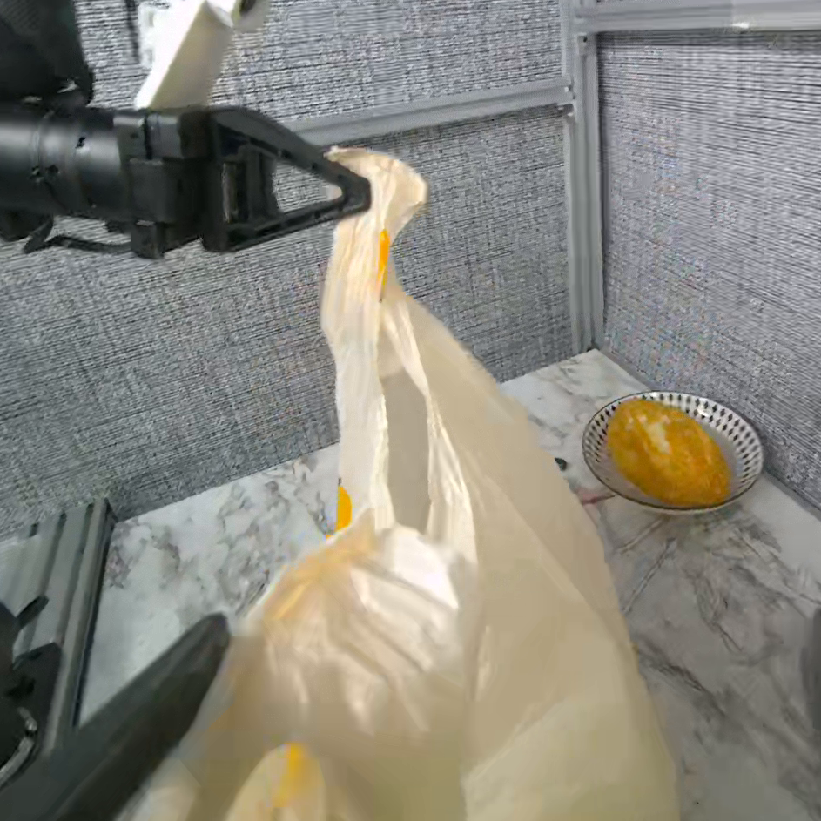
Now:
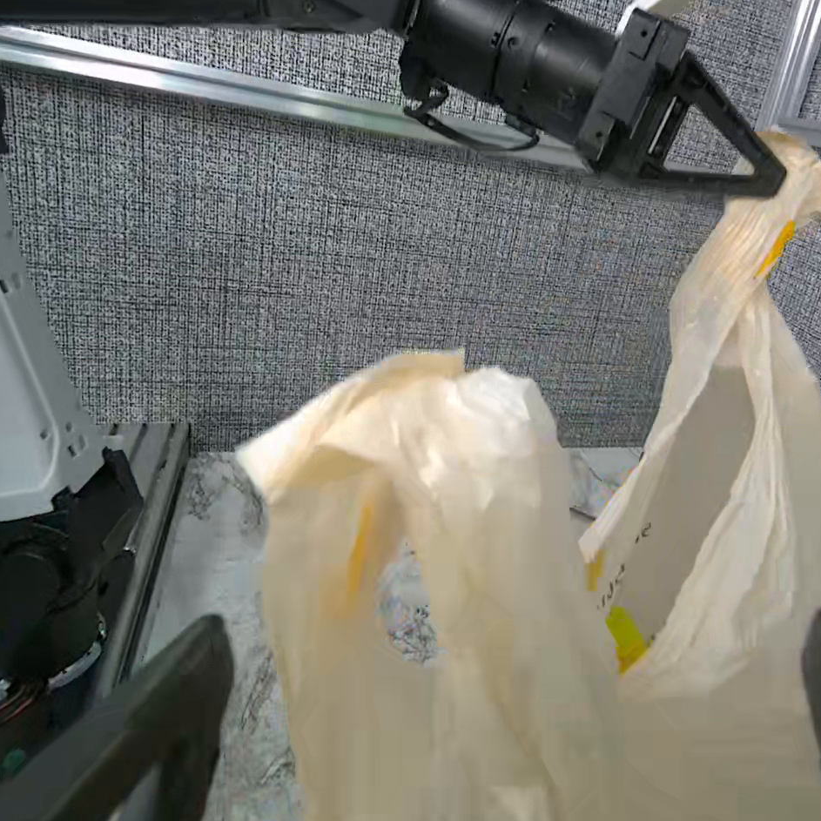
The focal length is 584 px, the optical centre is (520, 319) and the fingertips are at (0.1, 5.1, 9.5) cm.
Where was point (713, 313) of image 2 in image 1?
[359, 332]
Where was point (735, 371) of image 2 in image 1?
[399, 371]
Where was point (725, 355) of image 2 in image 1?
[386, 362]
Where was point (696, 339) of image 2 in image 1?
[353, 358]
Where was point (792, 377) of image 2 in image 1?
[450, 357]
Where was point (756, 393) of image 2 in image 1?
[418, 379]
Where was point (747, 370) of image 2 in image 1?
[407, 367]
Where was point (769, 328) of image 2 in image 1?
[411, 327]
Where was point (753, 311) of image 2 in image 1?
[391, 319]
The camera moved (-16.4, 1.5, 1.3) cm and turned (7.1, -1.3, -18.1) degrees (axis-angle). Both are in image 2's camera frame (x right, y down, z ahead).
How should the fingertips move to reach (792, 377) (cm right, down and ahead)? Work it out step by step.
Match in image 1: (450, 357)
Lens distortion: small
With the camera's turn undone = (450, 357) rotated by (-7.1, 1.3, 18.1) degrees = (443, 407)
Parallax in x = 443 - 792 = -349 px
Pixels from centre = 443 - 520 = -77 px
Depth = (focal length * move right - pixels from centre * move ahead) / parallax = (584 * (-16.4) - (-77) * 1.3) / (-349) = (-9577.6 - (-100.1)) / (-349) = -9477.5 / (-349) = 27.2 cm
Right of the camera ~ 12.7 cm
Down from the camera ~ 2.5 cm
From the fingertips = (right, down, depth) - fingertips = (12.7, 2.5, 27.2) - (0.1, 5.1, 9.5) = (12.6, -2.6, 17.7) cm
Between the fingers? no
